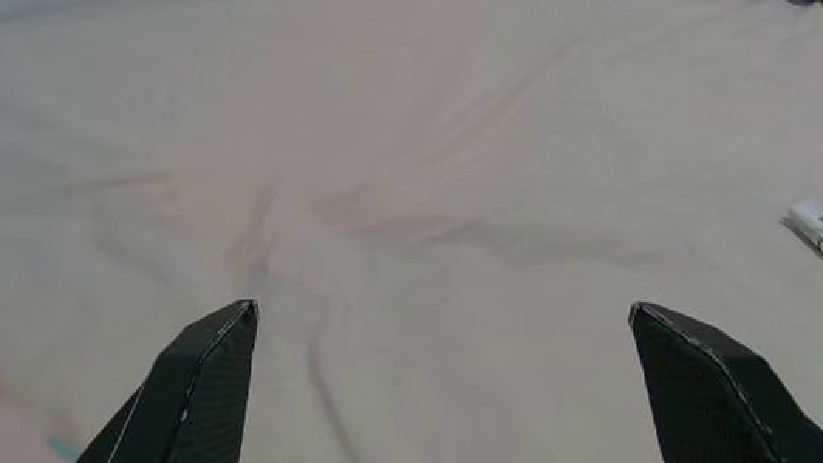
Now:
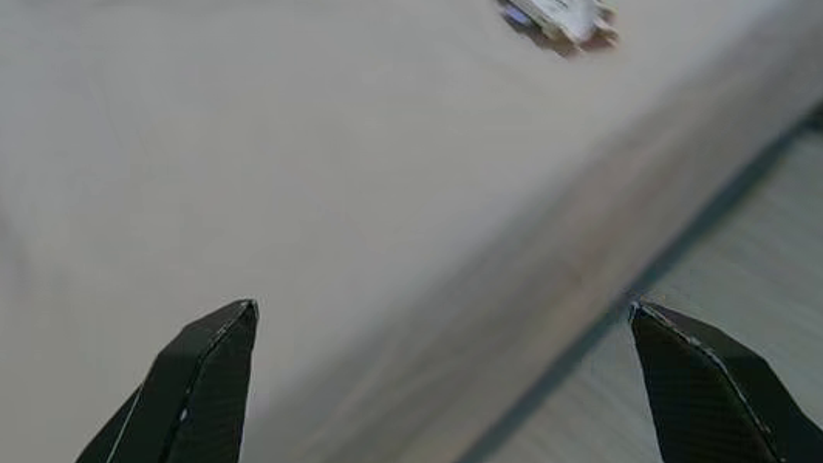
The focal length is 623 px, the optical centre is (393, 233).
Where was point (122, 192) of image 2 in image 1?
out of view
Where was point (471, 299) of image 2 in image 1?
out of view
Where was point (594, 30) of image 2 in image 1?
out of view
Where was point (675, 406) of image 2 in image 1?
on the gripper
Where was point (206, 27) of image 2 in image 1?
[535, 282]
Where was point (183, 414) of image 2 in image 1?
on the gripper
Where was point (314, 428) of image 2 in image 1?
out of view
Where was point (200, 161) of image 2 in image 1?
[543, 452]
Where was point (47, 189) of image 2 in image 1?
[396, 457]
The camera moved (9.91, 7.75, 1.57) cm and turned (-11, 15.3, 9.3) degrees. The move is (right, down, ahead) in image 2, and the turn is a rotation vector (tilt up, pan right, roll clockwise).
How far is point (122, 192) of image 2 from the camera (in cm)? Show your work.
In image 1: out of view, so can't triangulate
Estimated depth ≈ 30.0 cm
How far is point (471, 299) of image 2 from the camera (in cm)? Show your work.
In image 1: out of view, so can't triangulate
Estimated depth ≈ 30.4 cm
